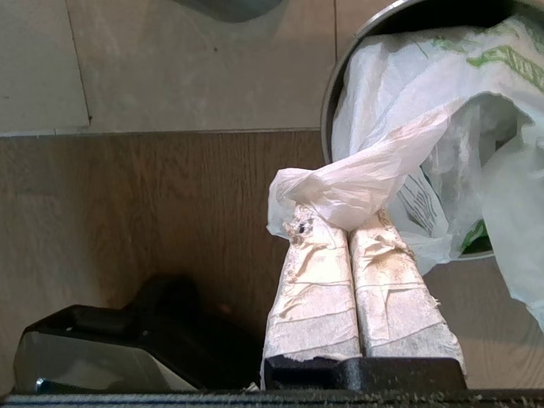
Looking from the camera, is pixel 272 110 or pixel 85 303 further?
pixel 85 303

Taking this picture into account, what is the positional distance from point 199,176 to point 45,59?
0.34 meters

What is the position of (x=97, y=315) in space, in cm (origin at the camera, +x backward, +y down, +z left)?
(-63.3, 18.5, 28.5)

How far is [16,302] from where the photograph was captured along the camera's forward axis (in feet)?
3.55

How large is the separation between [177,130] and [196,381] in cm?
45.2

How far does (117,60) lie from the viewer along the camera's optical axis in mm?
749

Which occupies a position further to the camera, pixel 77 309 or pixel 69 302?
pixel 69 302

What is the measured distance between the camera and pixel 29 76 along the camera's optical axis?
69.1cm

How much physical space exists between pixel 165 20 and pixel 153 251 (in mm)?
471

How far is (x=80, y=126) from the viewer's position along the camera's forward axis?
79.0 centimetres

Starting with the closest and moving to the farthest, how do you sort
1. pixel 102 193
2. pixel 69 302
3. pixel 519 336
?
pixel 519 336 < pixel 102 193 < pixel 69 302

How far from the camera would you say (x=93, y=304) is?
97.4 cm

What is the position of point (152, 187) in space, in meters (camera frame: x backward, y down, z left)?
(-0.797, -0.033, 0.249)

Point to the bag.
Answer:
(455,153)

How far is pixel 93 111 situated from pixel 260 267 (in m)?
0.47

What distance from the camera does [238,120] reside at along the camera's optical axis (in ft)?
2.24

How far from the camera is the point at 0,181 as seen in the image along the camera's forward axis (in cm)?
96.3

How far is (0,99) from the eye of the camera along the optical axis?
65.0 cm
